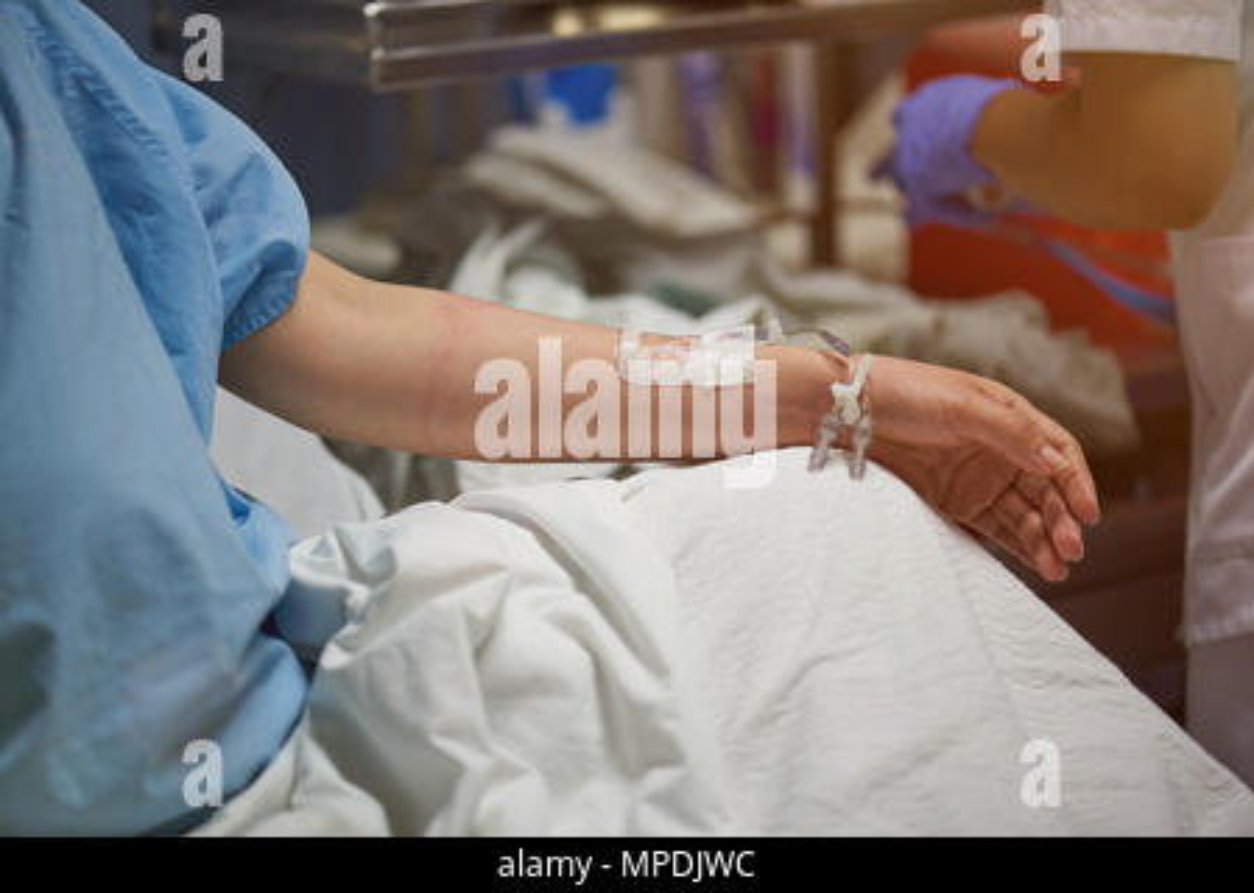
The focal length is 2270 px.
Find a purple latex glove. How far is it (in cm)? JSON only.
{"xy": [942, 152], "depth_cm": 152.4}
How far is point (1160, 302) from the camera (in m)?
1.768
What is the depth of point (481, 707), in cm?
105.5
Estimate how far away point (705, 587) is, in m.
1.131
